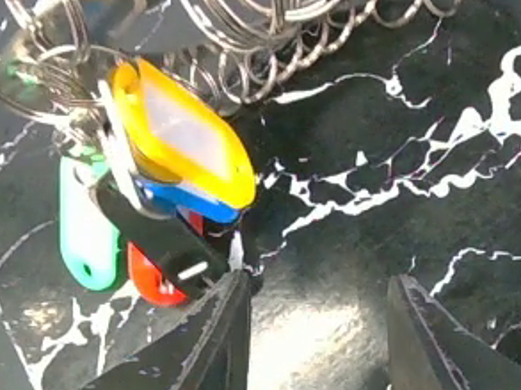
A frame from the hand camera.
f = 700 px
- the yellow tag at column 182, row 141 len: 4.4 cm.
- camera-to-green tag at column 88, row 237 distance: 21.7 cm.
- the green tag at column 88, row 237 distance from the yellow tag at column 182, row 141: 7.7 cm.
